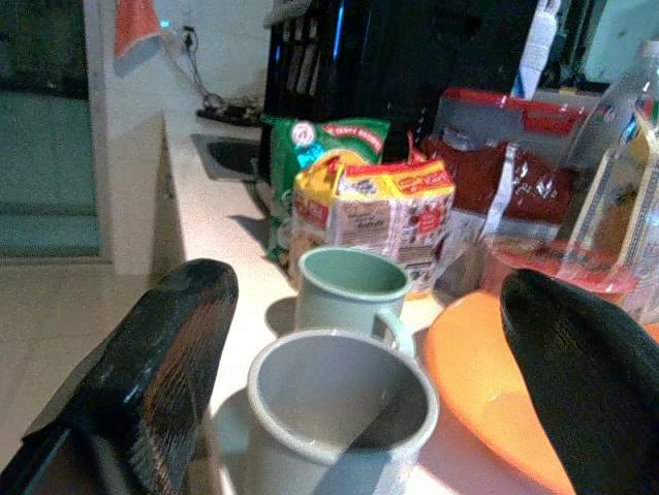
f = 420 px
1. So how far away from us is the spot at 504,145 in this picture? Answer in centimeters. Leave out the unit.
41.0
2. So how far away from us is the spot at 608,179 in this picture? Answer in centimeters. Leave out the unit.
40.0
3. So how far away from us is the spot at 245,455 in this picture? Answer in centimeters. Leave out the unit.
23.3
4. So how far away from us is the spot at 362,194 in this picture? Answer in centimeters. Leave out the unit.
36.0
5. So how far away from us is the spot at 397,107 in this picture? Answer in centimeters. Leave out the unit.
49.4
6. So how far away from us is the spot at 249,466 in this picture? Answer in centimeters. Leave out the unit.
18.6
